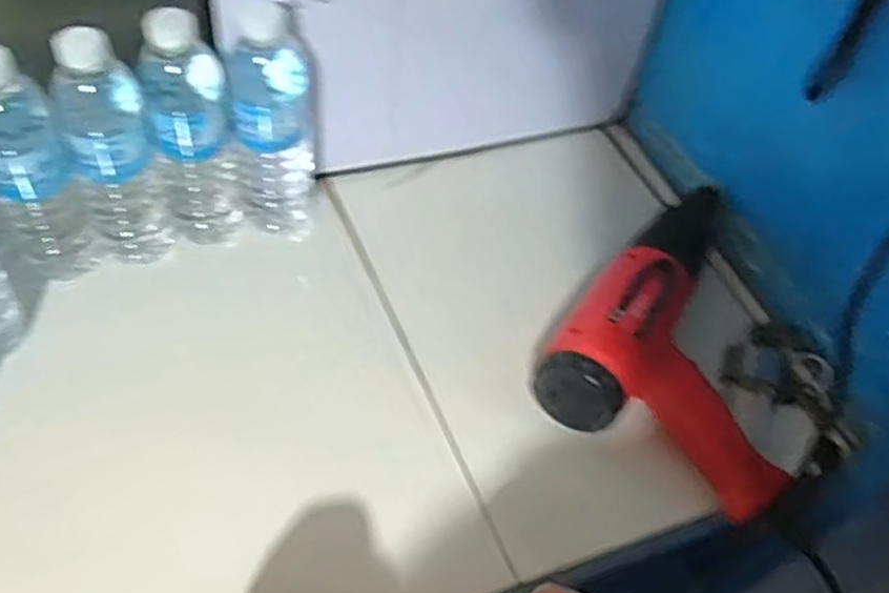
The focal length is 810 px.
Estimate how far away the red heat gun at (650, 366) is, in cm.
64.7
